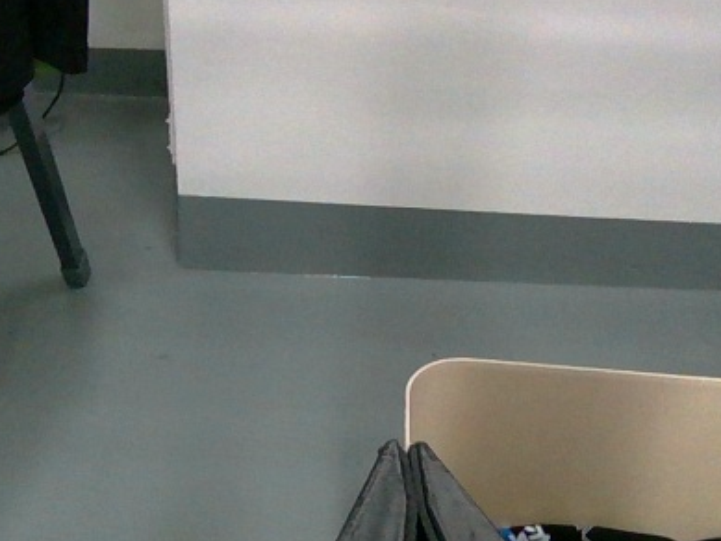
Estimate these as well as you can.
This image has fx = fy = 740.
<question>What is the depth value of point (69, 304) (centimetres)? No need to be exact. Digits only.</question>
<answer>103</answer>
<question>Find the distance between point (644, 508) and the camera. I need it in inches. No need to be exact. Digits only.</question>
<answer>25</answer>
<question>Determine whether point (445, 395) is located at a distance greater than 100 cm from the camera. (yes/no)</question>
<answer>No</answer>
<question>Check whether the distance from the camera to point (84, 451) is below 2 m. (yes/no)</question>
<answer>Yes</answer>
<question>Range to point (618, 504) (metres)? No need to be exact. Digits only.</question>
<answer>0.63</answer>
